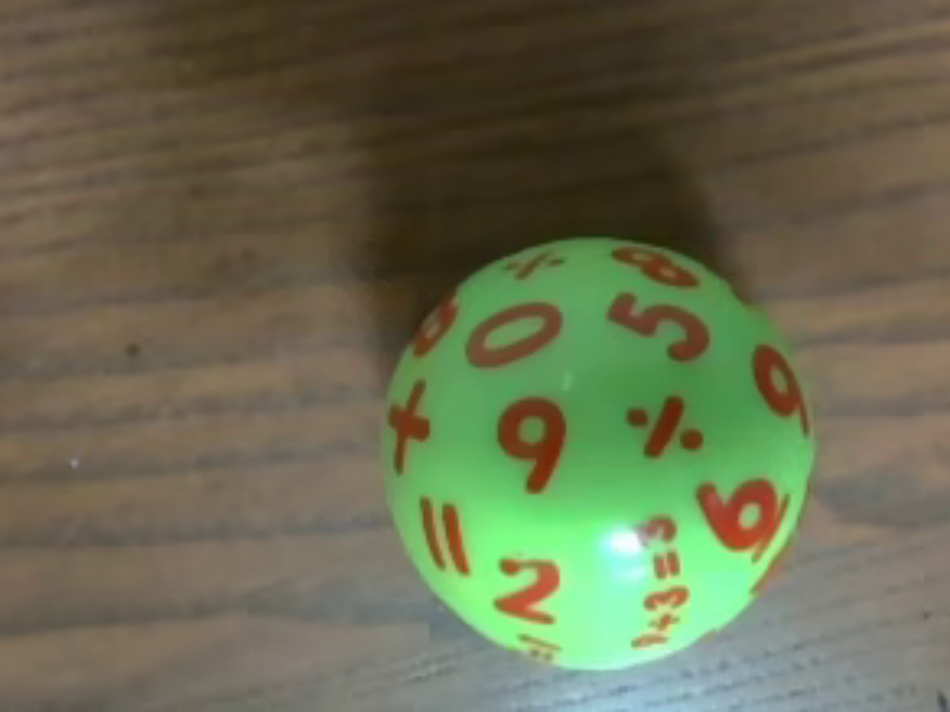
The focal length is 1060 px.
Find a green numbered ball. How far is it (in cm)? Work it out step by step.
Pixel: (597, 417)
Edge pixels: (476, 626), (711, 274)
Size in the image = sqrt((711 - 476)^2 + (626 - 274)^2) = 423 px
Actual size ≈ 5.9 cm
Depth = focal length * actual size / size in the image = 1060 * 5.9 / 423 = 14.8 cm
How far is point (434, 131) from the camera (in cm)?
19.5
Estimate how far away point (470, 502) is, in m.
0.141
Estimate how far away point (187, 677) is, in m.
0.204
